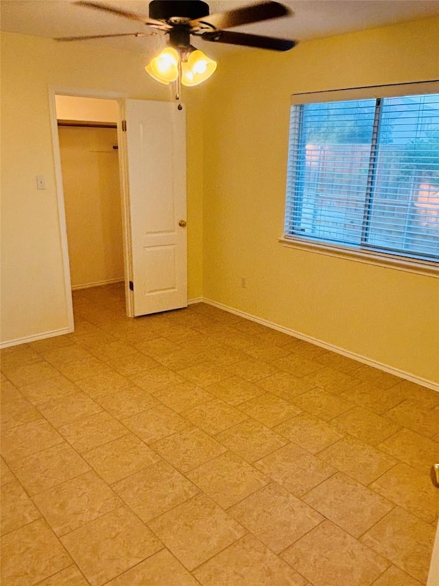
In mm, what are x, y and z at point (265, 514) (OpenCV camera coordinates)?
(207, 1005, 2039)

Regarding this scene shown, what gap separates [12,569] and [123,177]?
3.15 metres

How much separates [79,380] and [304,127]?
2632 millimetres

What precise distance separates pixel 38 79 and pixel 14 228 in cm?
115

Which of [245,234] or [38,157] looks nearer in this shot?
[38,157]

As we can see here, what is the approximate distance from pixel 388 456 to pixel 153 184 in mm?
3000

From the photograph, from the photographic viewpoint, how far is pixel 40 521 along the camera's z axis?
1979mm

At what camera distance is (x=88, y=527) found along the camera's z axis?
1.95 metres

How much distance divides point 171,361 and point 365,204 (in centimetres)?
189

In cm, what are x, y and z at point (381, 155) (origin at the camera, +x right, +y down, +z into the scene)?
(115, -97, 318)

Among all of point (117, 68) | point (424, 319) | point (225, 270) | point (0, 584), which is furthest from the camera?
point (225, 270)

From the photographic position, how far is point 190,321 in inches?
173

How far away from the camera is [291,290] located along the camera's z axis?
157 inches

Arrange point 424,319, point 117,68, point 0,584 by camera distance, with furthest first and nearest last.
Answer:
1. point 117,68
2. point 424,319
3. point 0,584

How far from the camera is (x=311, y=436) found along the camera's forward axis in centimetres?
261

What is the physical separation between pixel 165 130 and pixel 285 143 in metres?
1.14

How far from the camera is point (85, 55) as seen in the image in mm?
3650

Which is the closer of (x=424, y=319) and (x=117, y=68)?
(x=424, y=319)

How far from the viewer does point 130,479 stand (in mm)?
2246

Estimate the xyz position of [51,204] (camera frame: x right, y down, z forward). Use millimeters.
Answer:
(-1393, -735, 3725)

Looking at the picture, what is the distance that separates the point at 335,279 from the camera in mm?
3592

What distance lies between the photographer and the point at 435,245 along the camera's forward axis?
3.00 m

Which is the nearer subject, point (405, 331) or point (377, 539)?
point (377, 539)
